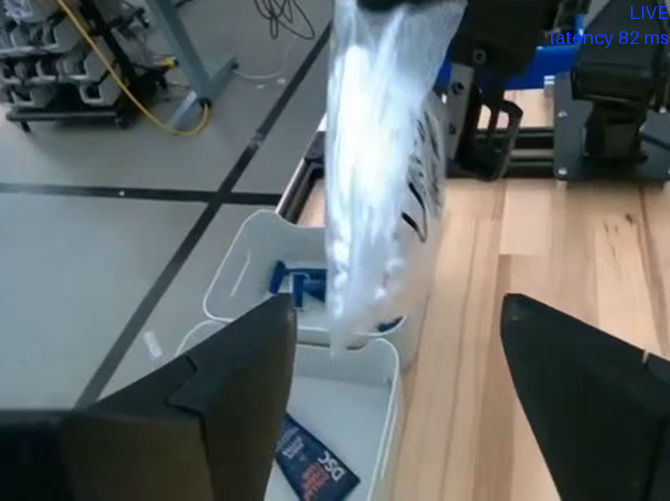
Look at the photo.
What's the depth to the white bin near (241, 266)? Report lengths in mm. ~503 millimetres
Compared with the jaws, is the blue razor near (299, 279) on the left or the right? left
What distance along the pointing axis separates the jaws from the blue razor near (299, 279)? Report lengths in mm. ~379 millimetres
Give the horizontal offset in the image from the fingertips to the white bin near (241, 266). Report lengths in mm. left 131 millimetres
